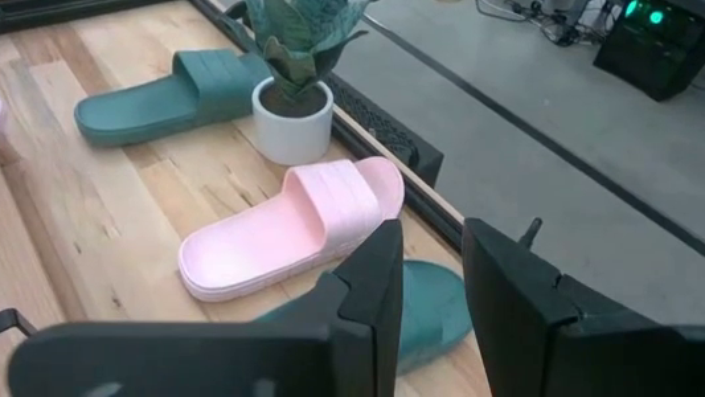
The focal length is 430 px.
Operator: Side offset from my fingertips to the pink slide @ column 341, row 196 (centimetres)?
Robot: left: 6.2
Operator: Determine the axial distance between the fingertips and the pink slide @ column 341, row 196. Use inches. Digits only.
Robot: 11.9
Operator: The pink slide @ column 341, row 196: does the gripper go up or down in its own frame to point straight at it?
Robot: down
